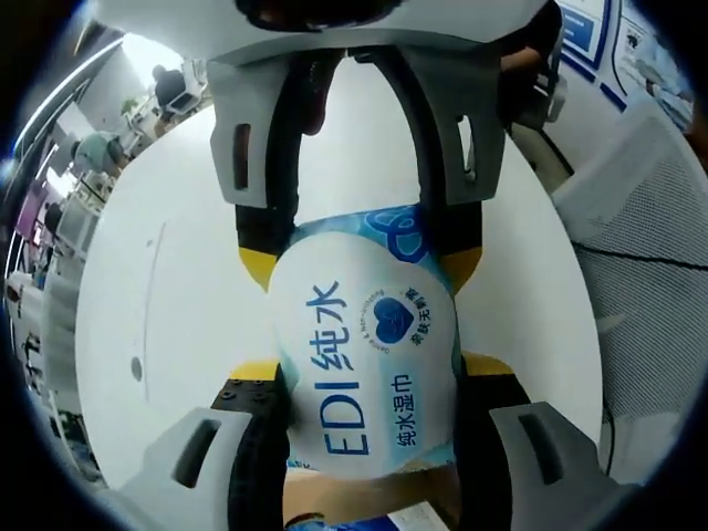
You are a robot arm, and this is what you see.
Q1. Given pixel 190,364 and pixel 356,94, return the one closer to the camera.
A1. Pixel 190,364.

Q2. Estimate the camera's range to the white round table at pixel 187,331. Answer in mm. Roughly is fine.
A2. 206 millimetres.

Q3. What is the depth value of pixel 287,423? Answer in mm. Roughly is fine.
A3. 75 millimetres.

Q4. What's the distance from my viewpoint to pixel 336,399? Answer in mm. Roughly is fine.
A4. 77 millimetres.

